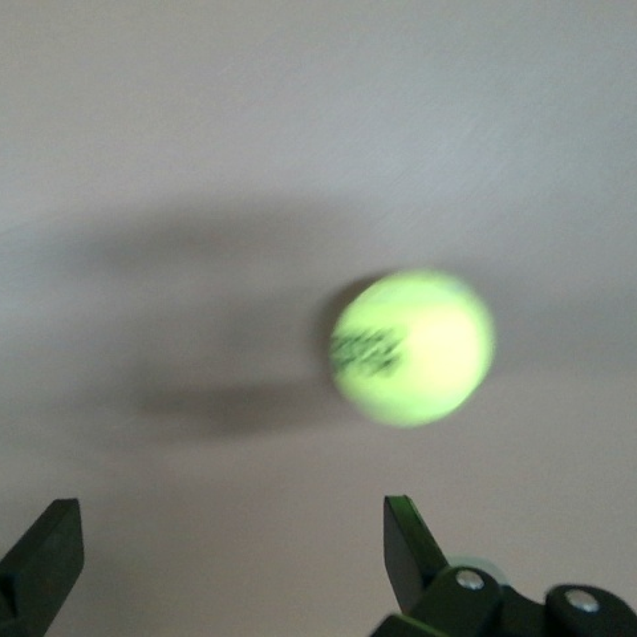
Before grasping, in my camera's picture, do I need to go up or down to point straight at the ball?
Up.
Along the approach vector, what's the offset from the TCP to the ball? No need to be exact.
0.06 meters.
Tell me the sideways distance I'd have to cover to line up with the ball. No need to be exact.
0.07 meters to the right.
